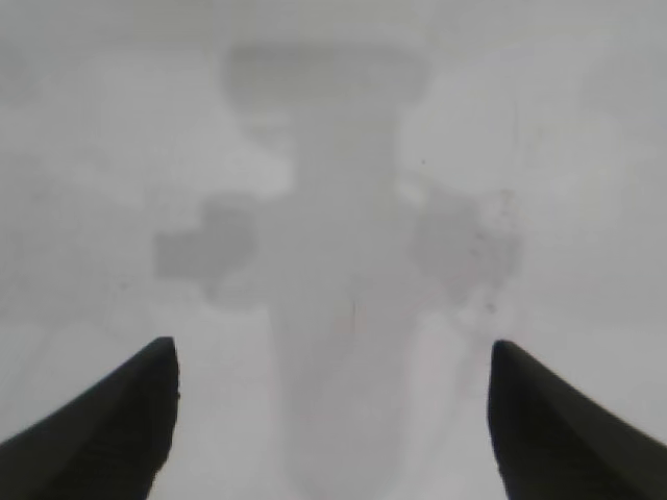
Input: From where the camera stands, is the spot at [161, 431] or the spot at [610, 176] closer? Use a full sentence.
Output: Between the spot at [161, 431] and the spot at [610, 176], the lens is nearest to the spot at [161, 431].
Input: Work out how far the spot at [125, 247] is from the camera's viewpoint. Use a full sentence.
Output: From the look of it, the spot at [125, 247] is 9.9 in from the camera.
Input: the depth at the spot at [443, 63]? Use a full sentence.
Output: In this image, the depth of the spot at [443, 63] is roughly 9.4 in.
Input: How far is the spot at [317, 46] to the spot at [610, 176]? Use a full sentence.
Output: The segment joining the spot at [317, 46] and the spot at [610, 176] has a length of 5.7 in.
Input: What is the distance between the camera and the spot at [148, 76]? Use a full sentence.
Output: The distance from the camera to the spot at [148, 76] is 9.4 in.
